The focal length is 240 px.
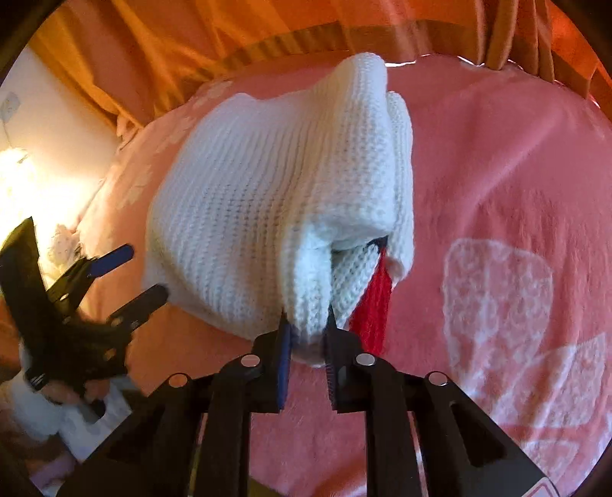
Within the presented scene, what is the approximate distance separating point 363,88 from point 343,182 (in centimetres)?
7.7

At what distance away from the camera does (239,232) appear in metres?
0.14

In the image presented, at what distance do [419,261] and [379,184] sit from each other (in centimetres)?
8.8

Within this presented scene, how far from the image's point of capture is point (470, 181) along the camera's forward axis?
0.520 ft

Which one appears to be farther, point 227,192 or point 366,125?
point 227,192

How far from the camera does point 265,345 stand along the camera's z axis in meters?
0.09

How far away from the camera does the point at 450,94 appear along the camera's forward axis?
0.657 feet

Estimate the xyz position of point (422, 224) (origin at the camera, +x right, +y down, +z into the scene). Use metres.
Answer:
(0.088, -0.025, 0.164)

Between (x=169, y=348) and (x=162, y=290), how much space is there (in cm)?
9.5

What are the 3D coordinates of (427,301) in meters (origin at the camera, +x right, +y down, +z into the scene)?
(0.082, 0.029, 0.144)

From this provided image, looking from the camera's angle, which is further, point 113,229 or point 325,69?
point 113,229

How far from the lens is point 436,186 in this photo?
0.17 meters

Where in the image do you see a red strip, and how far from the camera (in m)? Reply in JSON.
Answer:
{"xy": [373, 306], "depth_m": 0.123}

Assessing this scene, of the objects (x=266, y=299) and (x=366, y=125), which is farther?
(x=266, y=299)

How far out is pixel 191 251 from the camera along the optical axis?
0.14 m

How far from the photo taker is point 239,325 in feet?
0.45

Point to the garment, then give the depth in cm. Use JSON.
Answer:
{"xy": [260, 199], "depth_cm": 14.1}

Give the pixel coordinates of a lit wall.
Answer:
[46,126]

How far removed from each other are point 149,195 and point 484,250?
45.3 cm

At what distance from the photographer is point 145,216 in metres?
0.31
